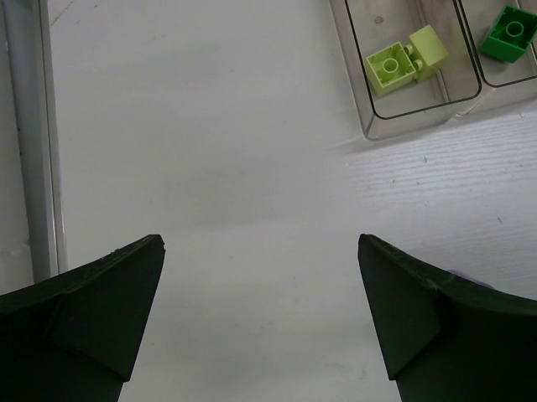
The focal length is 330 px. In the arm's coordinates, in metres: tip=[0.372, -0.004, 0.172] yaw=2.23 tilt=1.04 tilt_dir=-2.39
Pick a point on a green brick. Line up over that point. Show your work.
Green brick: pixel (509, 38)
Where the gripper would land: (293, 246)
Error right in the picture: about 0.185 m
Error up in the picture: about 0.167 m
Picture right, in the arm's axes = (cos(yaw), sin(yaw)) = (cos(2.23), sin(2.23)) = (-0.612, 0.790)
Picture up, in the arm's axes = (-sin(yaw), cos(yaw)) = (-0.790, -0.612)
Move = error right * picture right + error up * picture up = 0.185 * (-0.612, 0.790) + 0.167 * (-0.790, -0.612) = (-0.245, 0.044) m
Target = tip + move = (0.372, -0.004) + (-0.245, 0.044) = (0.127, 0.040) m
Length of the move = sqrt((-0.245)^2 + 0.044^2) = 0.249 m
Lined up to begin with (within 0.02 m)? 0.249 >= 0.02, so no
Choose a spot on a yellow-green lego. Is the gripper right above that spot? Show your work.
Yellow-green lego: pixel (425, 49)
Where the gripper would land: (293, 246)
Error right in the picture: about 0.117 m
Error up in the picture: about 0.159 m
Picture right, in the arm's axes = (cos(yaw), sin(yaw)) = (cos(2.23), sin(2.23)) = (-0.612, 0.790)
Picture up, in the arm's axes = (-sin(yaw), cos(yaw)) = (-0.790, -0.612)
Move = error right * picture right + error up * picture up = 0.117 * (-0.612, 0.790) + 0.159 * (-0.790, -0.612) = (-0.197, -0.005) m
Target = tip + move = (0.372, -0.004) + (-0.197, -0.005) = (0.175, -0.009) m
Length of the move = sqrt((-0.197)^2 + (-0.005)^2) = 0.197 m
Lined up (within 0.02 m)? 0.197 >= 0.02, so no
